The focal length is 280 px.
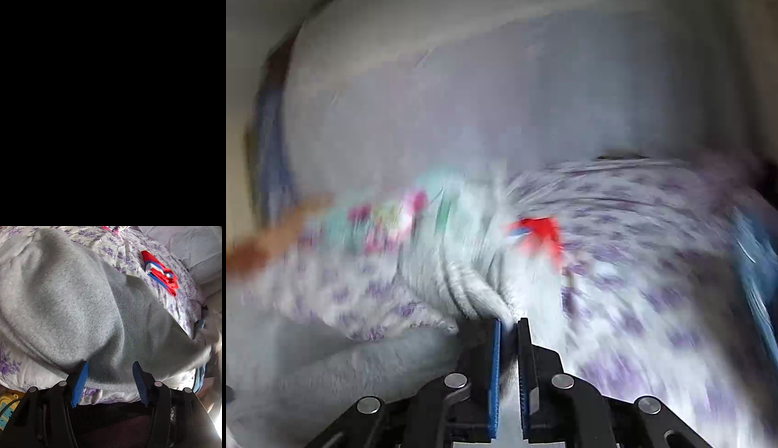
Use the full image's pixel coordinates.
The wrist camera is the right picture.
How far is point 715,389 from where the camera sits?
0.161 meters

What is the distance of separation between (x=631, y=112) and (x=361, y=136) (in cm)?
101.2

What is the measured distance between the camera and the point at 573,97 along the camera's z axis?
80.4cm

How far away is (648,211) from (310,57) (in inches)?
60.05

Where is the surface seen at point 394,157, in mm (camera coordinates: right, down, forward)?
(-426, -268, 1040)

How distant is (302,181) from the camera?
1135mm

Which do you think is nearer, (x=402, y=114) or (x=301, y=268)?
(x=301, y=268)

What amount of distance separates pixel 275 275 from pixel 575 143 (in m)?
0.977

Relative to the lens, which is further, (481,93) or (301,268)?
(481,93)

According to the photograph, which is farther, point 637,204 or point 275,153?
point 275,153

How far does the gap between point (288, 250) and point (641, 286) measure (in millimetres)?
997

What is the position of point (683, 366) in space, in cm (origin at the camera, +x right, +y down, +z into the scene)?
(17.5, 13.2, 20.2)

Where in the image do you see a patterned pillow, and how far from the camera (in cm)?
(378, 217), 65.8 cm

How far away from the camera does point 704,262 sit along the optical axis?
37.6 centimetres

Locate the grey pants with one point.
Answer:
(469, 291)

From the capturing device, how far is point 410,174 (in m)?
1.054

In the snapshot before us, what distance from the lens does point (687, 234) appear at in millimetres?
491

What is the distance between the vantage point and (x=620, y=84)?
2.445ft

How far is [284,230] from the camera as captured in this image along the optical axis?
0.780 meters
